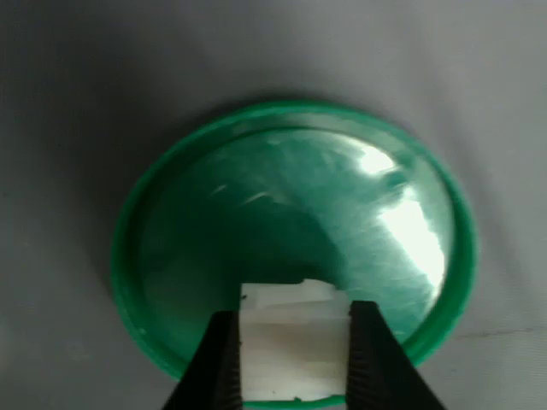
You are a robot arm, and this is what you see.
Input: which one closer to camera, the point at x=111, y=43 or the point at x=110, y=313?
Output: point at x=111, y=43
Input: Quick one: depth of the point at x=137, y=370? Answer in cm. Just the number.
Output: 14.6
Input: So which is further, the point at x=103, y=344 or the point at x=406, y=53?
Output: point at x=103, y=344
Input: Quick one: depth of the point at x=426, y=184? Answer in cm. Just the number.
Output: 11.9
